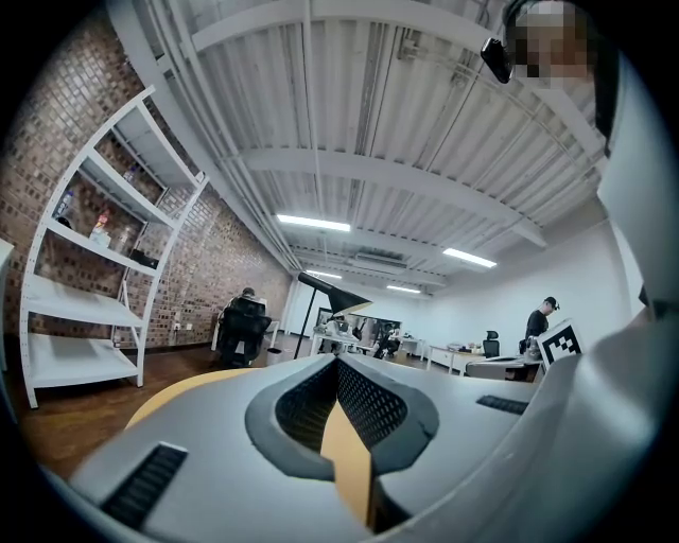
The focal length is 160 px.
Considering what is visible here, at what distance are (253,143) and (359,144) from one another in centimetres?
144.8

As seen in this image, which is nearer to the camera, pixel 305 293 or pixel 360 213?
pixel 360 213

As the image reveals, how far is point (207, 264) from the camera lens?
2081 mm

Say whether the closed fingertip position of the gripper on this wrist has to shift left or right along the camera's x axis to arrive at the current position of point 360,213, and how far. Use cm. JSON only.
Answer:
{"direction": "right", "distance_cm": 40.1}

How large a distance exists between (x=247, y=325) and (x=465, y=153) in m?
3.07

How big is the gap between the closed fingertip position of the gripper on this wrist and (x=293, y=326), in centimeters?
582.5

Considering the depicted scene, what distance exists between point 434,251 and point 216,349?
15.344ft

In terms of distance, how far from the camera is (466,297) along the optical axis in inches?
153.32

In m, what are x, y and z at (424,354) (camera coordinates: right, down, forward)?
(3.140, 2.998, 5.084)

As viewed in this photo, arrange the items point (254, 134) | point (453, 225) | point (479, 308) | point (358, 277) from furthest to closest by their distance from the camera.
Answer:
point (358, 277)
point (479, 308)
point (453, 225)
point (254, 134)

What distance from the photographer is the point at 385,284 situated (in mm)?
5541

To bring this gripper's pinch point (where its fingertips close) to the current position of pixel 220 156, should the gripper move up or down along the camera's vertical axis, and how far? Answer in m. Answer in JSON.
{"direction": "up", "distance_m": 1.506}

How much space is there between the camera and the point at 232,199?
2.29 metres

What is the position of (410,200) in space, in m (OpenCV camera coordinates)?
(1.128, -1.124, 2.299)

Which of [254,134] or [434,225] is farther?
[434,225]

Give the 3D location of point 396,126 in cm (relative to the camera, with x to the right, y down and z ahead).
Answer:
(60.4, -152.0, 129.1)

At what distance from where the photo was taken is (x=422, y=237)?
3.14 meters

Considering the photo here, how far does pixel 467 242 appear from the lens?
2.85 meters

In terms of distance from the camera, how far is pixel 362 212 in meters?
2.85

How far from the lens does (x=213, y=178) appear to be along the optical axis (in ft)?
5.81

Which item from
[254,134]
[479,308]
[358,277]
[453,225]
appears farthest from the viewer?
[358,277]

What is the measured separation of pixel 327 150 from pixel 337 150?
136 mm

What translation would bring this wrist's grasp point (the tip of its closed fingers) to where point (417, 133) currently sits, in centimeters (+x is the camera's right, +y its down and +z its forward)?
(82.7, -152.5, 117.8)

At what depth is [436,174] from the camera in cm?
171.2

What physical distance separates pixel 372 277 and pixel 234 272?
4.21 meters

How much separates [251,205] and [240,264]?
121.4 cm

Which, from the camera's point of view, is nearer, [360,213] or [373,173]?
[373,173]
